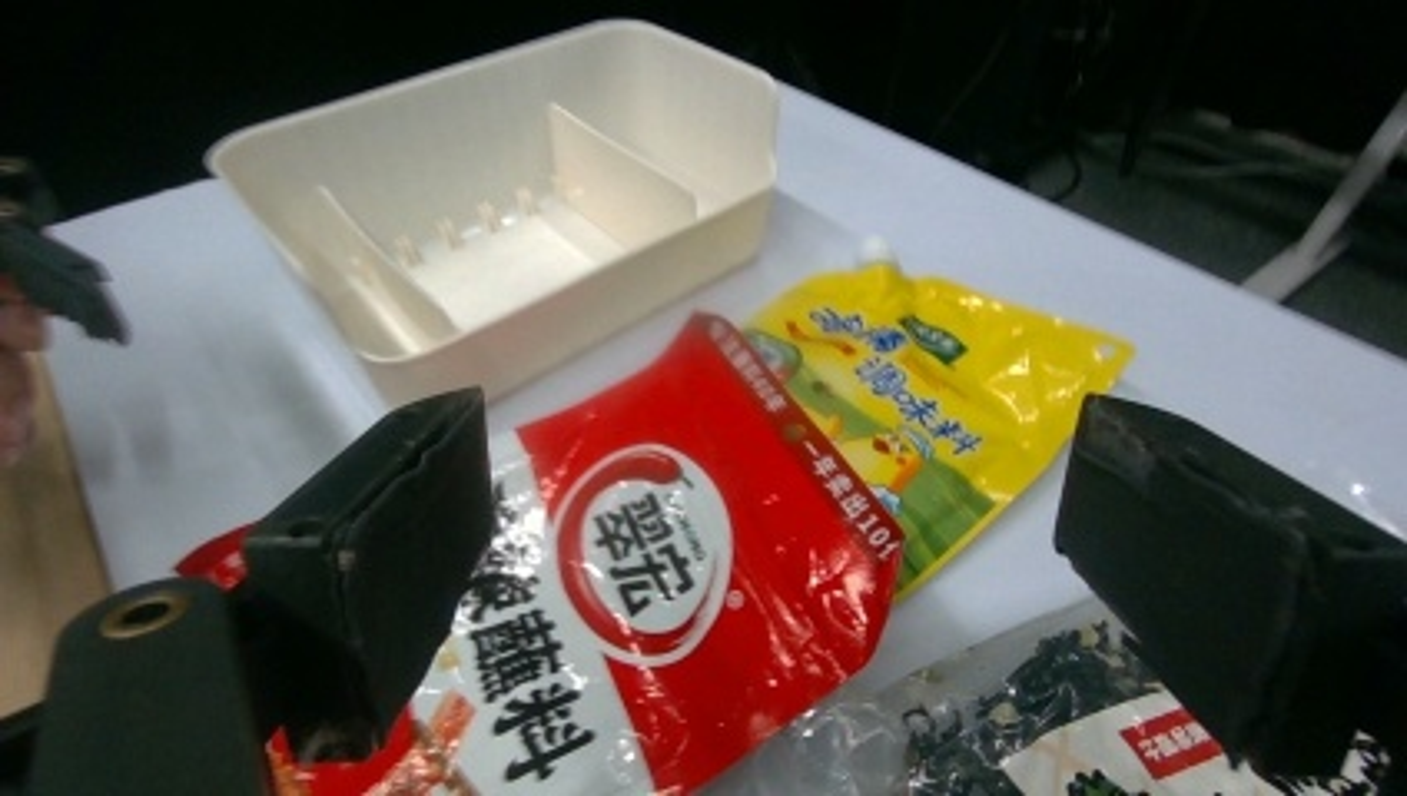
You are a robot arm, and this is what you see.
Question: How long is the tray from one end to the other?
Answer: ~0.248m.

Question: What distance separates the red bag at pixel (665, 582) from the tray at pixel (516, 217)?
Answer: ~0.269m.

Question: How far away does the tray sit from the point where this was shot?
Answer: ~0.425m.

